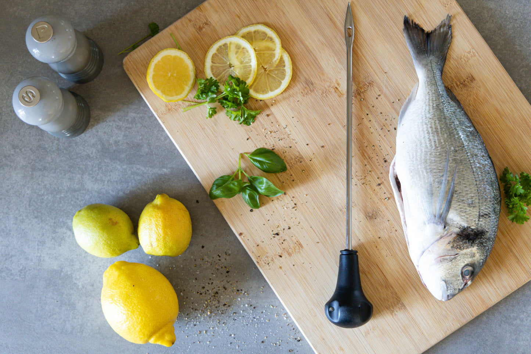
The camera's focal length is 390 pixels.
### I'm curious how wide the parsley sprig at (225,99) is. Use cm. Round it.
5 cm

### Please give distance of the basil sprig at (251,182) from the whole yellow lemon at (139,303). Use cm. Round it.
16 cm

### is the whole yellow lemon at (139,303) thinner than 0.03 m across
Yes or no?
No

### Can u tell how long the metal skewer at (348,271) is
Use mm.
310 mm

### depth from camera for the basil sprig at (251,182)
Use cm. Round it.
40 cm

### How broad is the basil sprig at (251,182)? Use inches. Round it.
2 in

